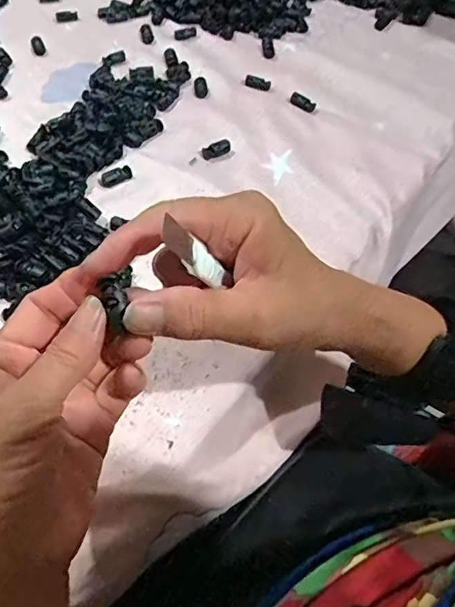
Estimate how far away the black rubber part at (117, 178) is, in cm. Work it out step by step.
Opposite edges: (99, 183), (131, 170)
Real size: about 3.2 cm
Size in the image = sqrt((131 - 99)^2 + (183 - 170)^2) = 35 px
Focal length: about 510 px
Depth = focal length * real size / size in the image = 510 * 3.2 / 35 = 46.6 cm
